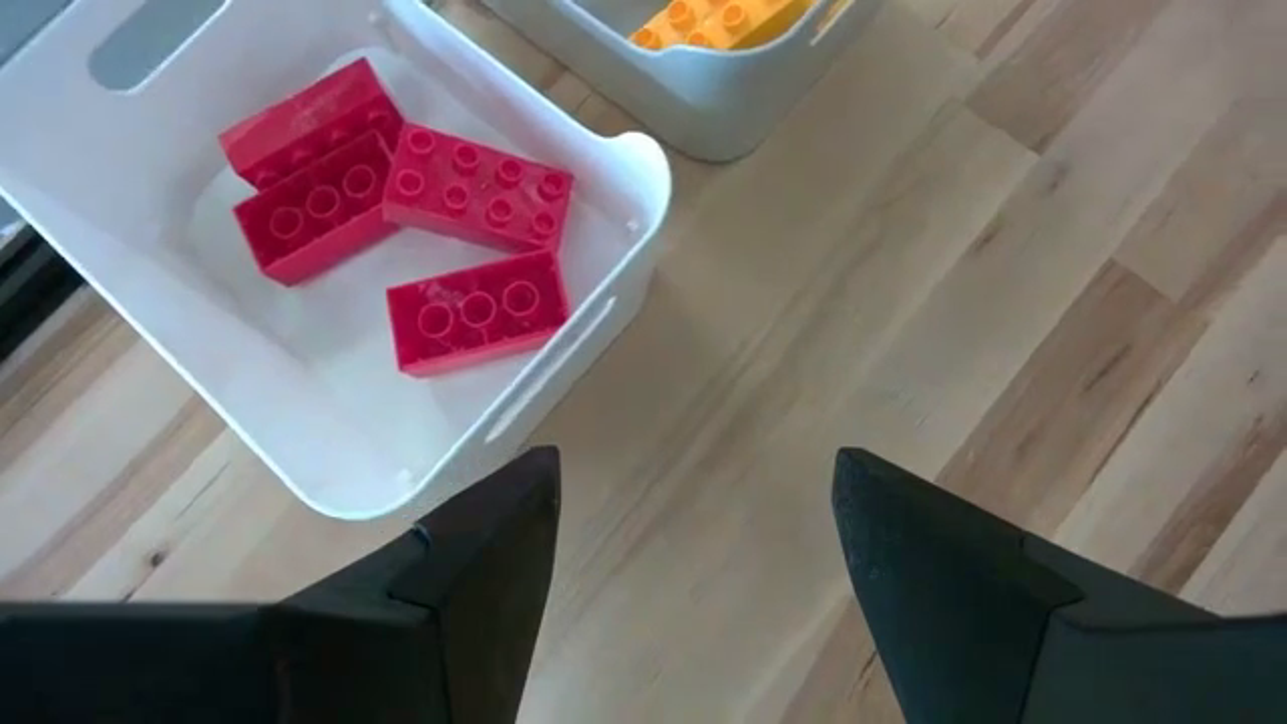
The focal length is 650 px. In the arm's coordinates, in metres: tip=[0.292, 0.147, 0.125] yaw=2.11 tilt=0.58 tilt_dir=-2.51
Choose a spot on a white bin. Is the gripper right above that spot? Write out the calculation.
White bin: pixel (373, 439)
Going straight down, the gripper lands at: (701, 504)
Offset right in the image ≈ -0.127 m
Offset up in the image ≈ 0.025 m
Image right, in the arm's axes = (cos(yaw), sin(yaw)) = (cos(2.11), sin(2.11)) = (-0.513, 0.858)
Image up, in the arm's axes = (-sin(yaw), cos(yaw)) = (-0.858, -0.513)
Move = offset right × image right + offset up × image up = -0.127 × (-0.513, 0.858) + 0.025 × (-0.858, -0.513) = (0.044, -0.122) m
Goal = tip + move = (0.292, 0.147) + (0.044, -0.122) = (0.336, 0.025) m
Distance to move = √(0.044² + (-0.122)²) = 0.130 m
Lined up (within 0.02 m)? 0.130 ≥ 0.02, so no
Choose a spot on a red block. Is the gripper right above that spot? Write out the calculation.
Red block: pixel (471, 314)
Going straight down, the gripper lands at: (701, 504)
Offset right in the image ≈ -0.084 m
Offset up in the image ≈ 0.069 m
Image right, in the arm's axes = (cos(yaw), sin(yaw)) = (cos(2.11), sin(2.11)) = (-0.513, 0.858)
Image up, in the arm's axes = (-sin(yaw), cos(yaw)) = (-0.858, -0.513)
Move = offset right × image right + offset up × image up = -0.084 × (-0.513, 0.858) + 0.069 × (-0.858, -0.513) = (-0.016, -0.107) m
Goal = tip + move = (0.292, 0.147) + (-0.016, -0.107) = (0.276, 0.040) m
Distance to move = √((-0.016)² + (-0.107)²) = 0.108 m
Lined up (within 0.02 m)? 0.108 ≥ 0.02, so no
